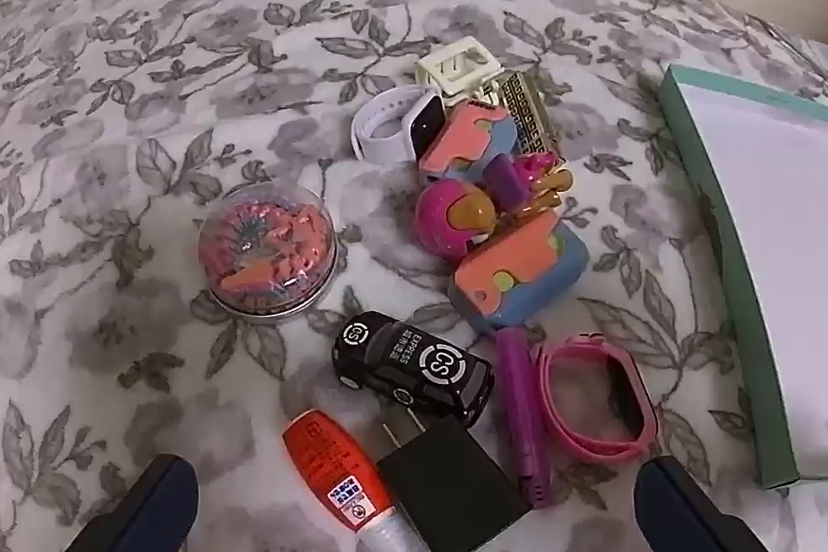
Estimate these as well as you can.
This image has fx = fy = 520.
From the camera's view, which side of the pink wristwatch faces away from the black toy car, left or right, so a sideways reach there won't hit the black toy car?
right

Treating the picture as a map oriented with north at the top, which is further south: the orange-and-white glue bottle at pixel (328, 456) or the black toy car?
the orange-and-white glue bottle

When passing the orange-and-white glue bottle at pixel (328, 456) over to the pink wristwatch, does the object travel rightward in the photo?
yes

